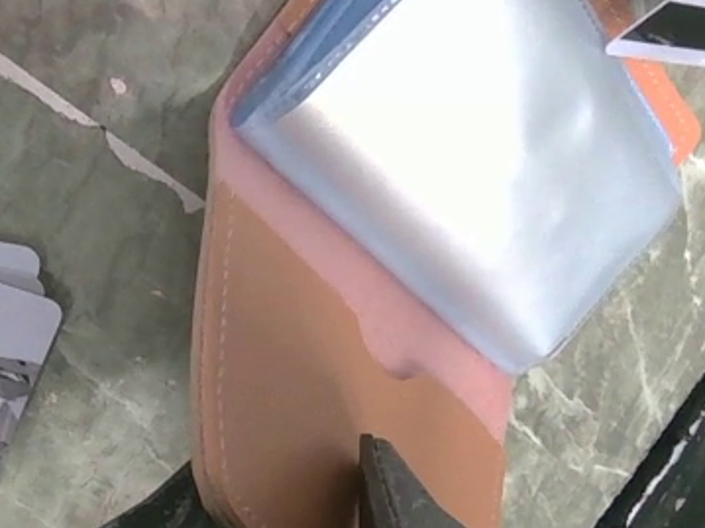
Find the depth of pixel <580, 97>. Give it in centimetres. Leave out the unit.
17.7
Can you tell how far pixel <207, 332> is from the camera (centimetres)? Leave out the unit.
12.5
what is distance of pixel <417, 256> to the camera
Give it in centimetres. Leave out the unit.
17.7
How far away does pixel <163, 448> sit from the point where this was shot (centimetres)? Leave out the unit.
17.5
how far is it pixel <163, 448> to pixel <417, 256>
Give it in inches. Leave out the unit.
2.6
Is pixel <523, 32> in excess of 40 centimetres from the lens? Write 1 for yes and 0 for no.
0
